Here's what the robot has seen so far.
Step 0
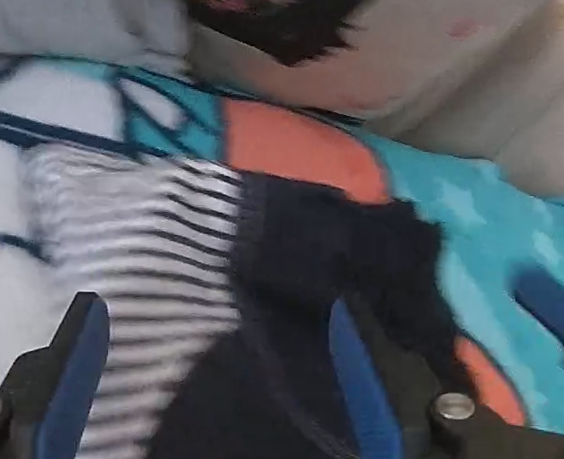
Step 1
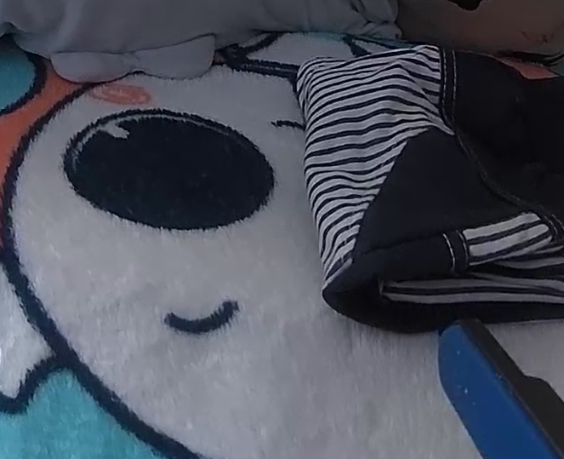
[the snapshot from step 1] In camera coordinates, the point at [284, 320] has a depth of nineteen centimetres.
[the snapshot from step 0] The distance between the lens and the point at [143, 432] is fourteen centimetres.
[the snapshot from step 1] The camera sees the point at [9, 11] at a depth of twenty-six centimetres.
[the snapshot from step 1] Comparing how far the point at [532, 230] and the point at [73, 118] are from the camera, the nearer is the point at [532, 230].
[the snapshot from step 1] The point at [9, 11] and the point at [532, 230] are twenty-nine centimetres apart.
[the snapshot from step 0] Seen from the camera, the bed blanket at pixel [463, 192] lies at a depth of forty-four centimetres.
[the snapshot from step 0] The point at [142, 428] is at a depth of fourteen centimetres.
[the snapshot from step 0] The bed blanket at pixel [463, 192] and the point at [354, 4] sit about twenty-five centimetres from each other.
